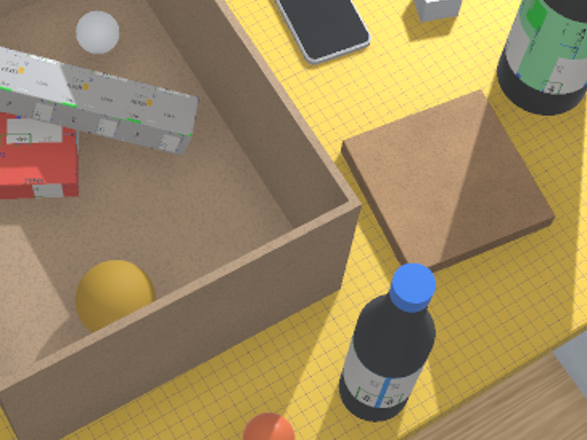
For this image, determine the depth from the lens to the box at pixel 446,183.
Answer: 1.175 m.
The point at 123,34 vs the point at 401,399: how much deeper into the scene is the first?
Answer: 0.187 m.
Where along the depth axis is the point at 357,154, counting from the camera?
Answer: 1.182 m.
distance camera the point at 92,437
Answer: 1.078 m.
